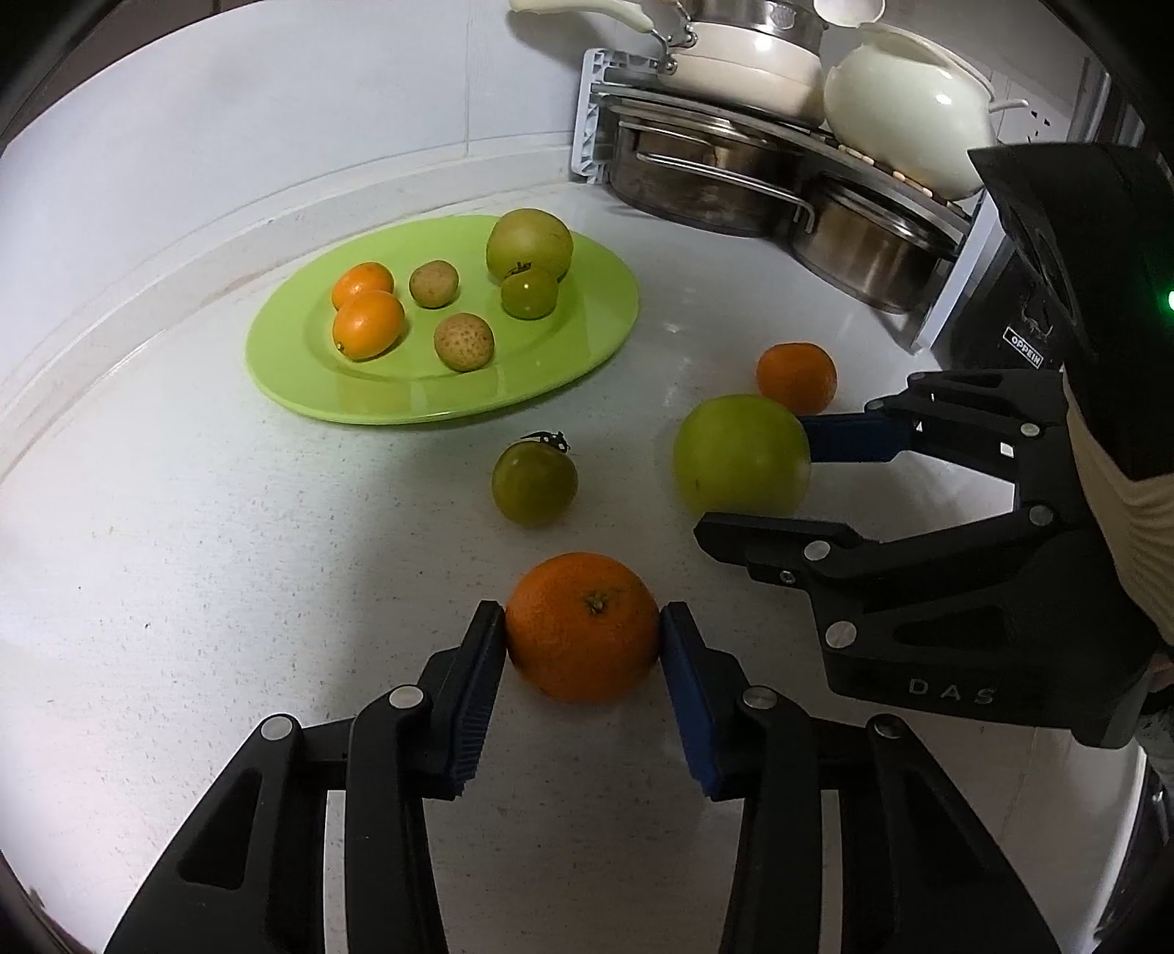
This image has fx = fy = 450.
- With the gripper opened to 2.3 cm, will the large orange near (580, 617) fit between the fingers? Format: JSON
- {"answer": false}
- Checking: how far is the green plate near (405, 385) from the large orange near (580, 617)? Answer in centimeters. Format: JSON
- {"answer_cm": 13.1}
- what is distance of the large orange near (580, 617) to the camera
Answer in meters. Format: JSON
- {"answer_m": 0.103}
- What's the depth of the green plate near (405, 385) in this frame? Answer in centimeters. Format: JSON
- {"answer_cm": 17.8}
